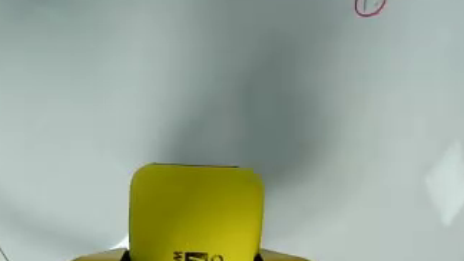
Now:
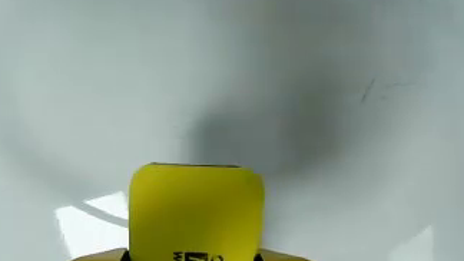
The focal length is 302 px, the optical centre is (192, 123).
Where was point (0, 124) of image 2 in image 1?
[24, 155]
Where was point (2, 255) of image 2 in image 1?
out of view
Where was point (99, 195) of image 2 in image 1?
hidden
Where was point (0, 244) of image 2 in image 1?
out of view
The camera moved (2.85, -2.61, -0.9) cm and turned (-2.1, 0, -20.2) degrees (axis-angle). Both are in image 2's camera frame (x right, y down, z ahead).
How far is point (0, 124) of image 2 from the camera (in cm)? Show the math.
In image 1: (24, 155)
Lens distortion: too large to triangulate
Depth ≈ 19.3 cm
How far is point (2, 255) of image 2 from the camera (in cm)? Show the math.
In image 1: out of view, so can't triangulate
Depth ≈ 18.7 cm
